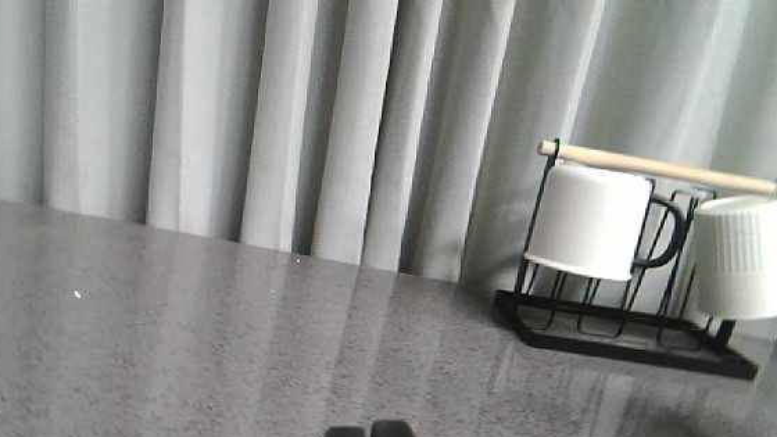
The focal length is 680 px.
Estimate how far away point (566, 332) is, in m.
0.651
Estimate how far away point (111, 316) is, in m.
0.508
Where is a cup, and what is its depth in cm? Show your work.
Location: (593, 208)
Opposite edges: (539, 209), (681, 242)
Span in the image = √((681 - 539)² + (242 - 209)²) = 146 px
Actual span ≈ 12.9 cm
Depth = focal length × actual span / span in the image = 680 × 12.9 / 146 = 60.1 cm
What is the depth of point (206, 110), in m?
0.746
